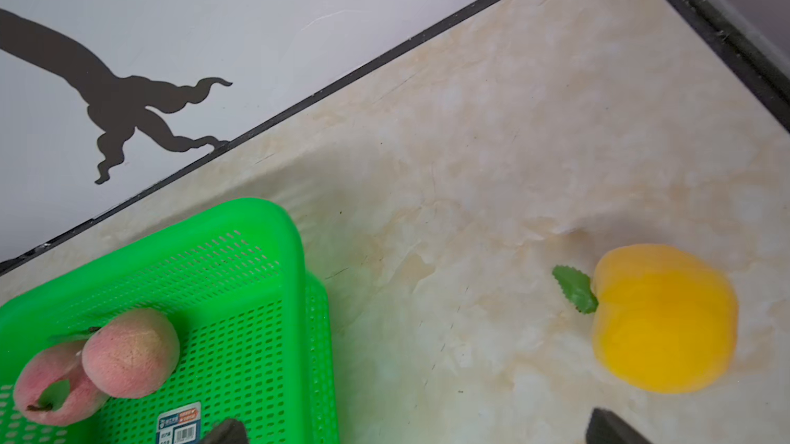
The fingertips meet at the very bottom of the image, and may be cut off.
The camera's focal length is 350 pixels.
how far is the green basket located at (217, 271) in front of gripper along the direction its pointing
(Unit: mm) About 212 mm.
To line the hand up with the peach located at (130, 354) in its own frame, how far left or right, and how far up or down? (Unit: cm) Left: 25.6 cm and down: 13.9 cm.
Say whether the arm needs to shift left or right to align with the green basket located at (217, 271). Left.
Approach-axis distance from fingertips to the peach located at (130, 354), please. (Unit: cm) About 17.0 cm.
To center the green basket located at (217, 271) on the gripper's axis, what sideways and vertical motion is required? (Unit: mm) Left: 186 mm and down: 83 mm.
